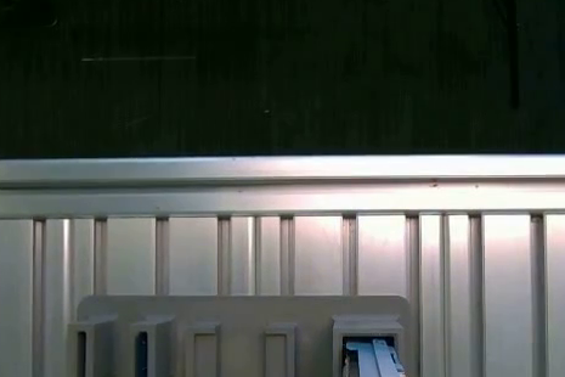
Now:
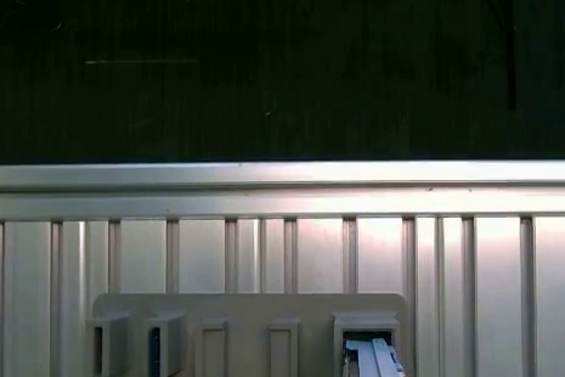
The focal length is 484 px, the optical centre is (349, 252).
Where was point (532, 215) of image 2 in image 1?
[543, 213]
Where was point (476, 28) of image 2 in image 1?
[478, 25]
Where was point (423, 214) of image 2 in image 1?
[427, 211]
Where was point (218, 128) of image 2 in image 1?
[215, 126]
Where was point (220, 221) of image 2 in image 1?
[212, 219]
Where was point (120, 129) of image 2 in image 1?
[117, 128]
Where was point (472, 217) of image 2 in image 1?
[479, 214]
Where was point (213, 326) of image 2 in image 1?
[204, 330]
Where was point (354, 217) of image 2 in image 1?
[354, 214]
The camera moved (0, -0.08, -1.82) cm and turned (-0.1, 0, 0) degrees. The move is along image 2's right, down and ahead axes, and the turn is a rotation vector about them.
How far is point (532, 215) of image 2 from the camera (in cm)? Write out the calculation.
In image 1: (543, 213)
Lens distortion: small
With the camera's turn undone = (543, 213) rotated by (0.1, 0, 0) degrees = (543, 212)
Parallax in x = 543 − 532 = 11 px
Pixels from centre = 543 − 349 = 194 px
Depth = (focal length × move right − pixels from centre × move ahead) ÷ parallax = (484 × 0 − 194 × (-1.82)) ÷ 11 = (0 − (-353.08)) ÷ 11 = 353.08 ÷ 11 = 32.1 cm
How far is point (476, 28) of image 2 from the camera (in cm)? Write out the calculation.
In image 1: (478, 25)
Lens distortion: small
With the camera's turn undone = (478, 25) rotated by (0.1, 0, 0) degrees = (478, 24)
Parallax in y = 24 − 28 = -4 px, too small to triangulate
Depth by eye ≈ 112.7 cm
